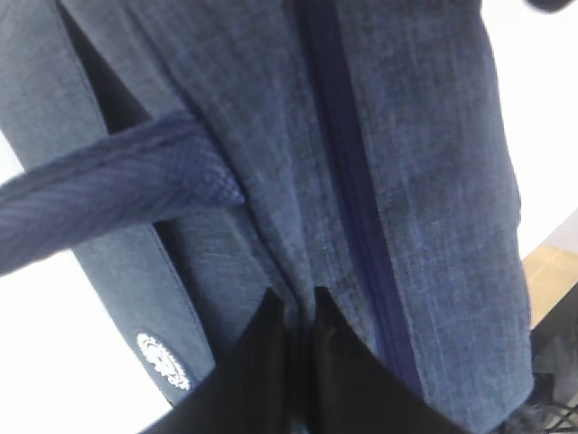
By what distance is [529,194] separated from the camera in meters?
0.455

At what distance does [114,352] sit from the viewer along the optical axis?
10.05 inches

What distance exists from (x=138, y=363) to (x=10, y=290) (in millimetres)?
83

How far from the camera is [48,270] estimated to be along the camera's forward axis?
0.754ft

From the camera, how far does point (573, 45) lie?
45.2 centimetres

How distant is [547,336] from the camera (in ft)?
1.602

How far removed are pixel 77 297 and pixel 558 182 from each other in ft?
1.559

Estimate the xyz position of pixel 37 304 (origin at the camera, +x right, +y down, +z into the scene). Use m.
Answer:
(-0.129, 0.052, 0.230)

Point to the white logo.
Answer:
(163,360)

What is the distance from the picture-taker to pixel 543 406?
0.515 metres

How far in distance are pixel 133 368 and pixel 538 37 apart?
17.33 inches

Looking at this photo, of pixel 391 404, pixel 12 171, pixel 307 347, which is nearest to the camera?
pixel 391 404

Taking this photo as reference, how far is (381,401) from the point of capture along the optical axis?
0.069 m

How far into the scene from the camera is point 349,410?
66 millimetres

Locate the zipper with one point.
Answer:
[349,181]

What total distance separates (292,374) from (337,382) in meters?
0.023

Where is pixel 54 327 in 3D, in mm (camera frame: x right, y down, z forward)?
(-123, 66, 236)

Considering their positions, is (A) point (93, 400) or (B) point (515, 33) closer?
(A) point (93, 400)

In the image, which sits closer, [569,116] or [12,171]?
[12,171]
